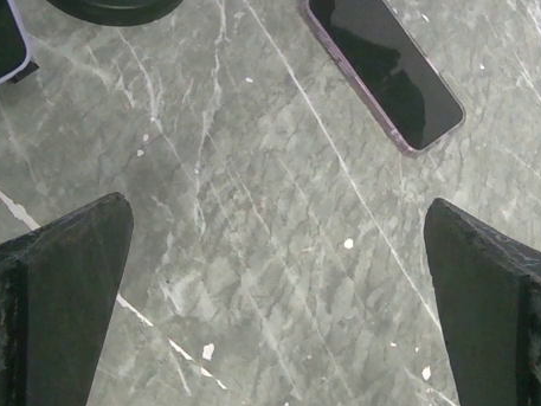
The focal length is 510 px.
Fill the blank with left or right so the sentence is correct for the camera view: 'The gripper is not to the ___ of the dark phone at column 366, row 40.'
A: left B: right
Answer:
B
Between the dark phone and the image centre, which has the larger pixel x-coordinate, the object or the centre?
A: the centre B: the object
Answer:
B
